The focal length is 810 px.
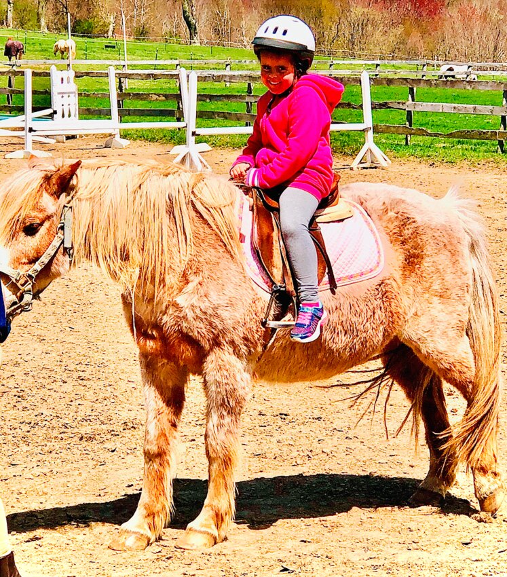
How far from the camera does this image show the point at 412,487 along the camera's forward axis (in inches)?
178

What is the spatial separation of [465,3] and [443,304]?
177 feet

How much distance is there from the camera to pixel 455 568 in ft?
11.3

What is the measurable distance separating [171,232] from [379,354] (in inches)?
54.8

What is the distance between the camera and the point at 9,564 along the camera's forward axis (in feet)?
9.80

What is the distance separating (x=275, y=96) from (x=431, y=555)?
7.29 feet

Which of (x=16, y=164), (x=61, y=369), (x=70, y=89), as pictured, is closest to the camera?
(x=61, y=369)

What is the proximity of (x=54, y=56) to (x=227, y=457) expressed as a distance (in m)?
38.5

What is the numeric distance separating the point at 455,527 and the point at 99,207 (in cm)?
231

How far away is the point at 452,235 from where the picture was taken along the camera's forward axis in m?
4.14

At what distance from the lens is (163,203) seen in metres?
3.63

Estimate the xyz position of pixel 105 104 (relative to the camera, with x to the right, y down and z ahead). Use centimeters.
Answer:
(-480, -596, 2625)

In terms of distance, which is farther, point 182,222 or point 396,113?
point 396,113

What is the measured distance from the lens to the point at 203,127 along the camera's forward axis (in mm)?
20609

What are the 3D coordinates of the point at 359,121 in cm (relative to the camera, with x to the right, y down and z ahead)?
(276, -436, 2106)

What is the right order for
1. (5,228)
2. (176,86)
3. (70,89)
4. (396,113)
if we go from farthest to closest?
(176,86), (396,113), (70,89), (5,228)

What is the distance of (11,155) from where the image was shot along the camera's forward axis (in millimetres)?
14672

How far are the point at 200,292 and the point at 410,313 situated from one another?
111cm

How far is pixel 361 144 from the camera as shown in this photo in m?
16.5

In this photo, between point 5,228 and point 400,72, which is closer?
point 5,228

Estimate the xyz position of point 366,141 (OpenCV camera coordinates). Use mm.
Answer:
(2014, -2612, 14375)

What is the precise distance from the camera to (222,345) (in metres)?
3.62

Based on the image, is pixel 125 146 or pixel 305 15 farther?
pixel 305 15
